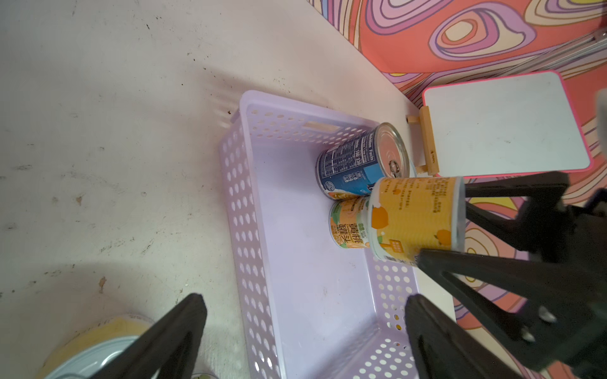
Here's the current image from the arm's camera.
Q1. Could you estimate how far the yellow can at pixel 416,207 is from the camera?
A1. 168 mm

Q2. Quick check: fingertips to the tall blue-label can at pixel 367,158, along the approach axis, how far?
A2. 191 mm

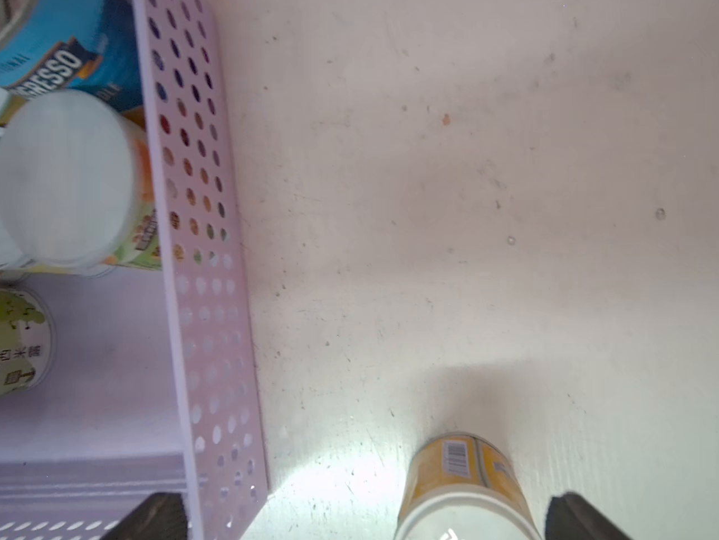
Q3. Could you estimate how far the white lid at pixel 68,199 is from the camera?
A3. 174 mm

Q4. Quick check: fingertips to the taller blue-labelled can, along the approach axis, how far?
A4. 119 mm

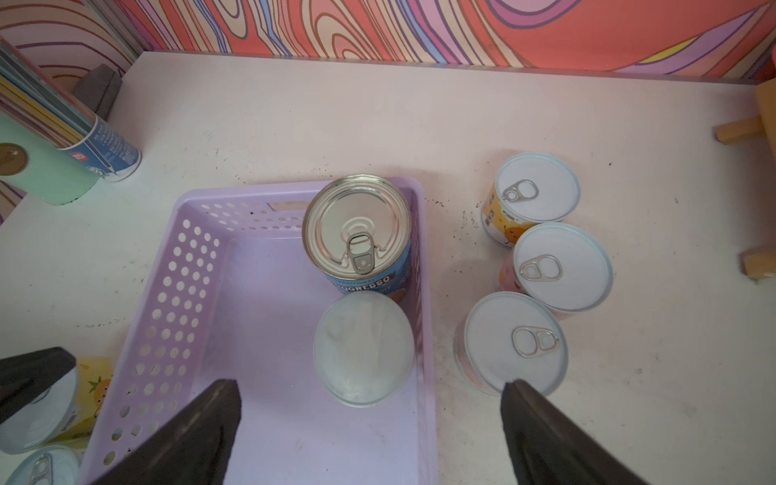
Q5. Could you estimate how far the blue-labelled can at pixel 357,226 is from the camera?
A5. 217 mm

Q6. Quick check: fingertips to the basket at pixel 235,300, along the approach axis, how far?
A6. 195 mm

